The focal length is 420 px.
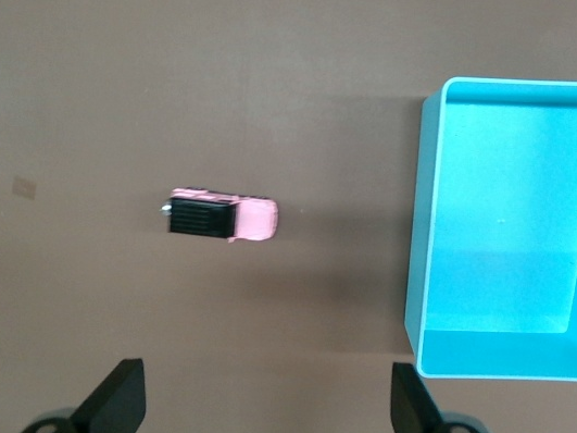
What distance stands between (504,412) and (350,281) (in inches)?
11.63

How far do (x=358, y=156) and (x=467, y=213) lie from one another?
0.519 feet

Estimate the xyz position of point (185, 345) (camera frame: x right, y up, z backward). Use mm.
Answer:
(-140, -175, -572)

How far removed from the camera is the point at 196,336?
569 millimetres

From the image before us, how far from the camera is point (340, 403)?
58.1 cm

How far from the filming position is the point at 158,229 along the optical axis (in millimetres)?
543

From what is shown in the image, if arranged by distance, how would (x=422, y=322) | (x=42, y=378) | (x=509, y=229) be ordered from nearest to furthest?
(x=422, y=322) → (x=509, y=229) → (x=42, y=378)

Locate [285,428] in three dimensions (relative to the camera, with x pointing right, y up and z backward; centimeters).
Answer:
(-0.5, -29.9, -59.1)

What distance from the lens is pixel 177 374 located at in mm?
580

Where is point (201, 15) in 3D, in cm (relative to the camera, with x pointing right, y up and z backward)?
(-10.2, 23.5, -49.4)

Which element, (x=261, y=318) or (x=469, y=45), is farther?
(x=261, y=318)

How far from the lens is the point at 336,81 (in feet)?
1.649

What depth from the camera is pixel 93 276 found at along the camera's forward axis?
558 millimetres

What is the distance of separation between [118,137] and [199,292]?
0.220m

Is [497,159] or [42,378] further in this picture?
[42,378]

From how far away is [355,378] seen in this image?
57.3cm

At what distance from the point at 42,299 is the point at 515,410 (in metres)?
0.668

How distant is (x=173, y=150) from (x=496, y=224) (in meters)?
0.417

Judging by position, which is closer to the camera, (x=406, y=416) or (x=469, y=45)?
(x=406, y=416)

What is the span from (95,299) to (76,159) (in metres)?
0.186

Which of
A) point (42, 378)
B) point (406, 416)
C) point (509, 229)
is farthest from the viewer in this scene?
point (42, 378)

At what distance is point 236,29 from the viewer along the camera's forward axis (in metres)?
0.496

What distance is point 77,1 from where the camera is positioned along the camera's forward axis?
49.6 centimetres
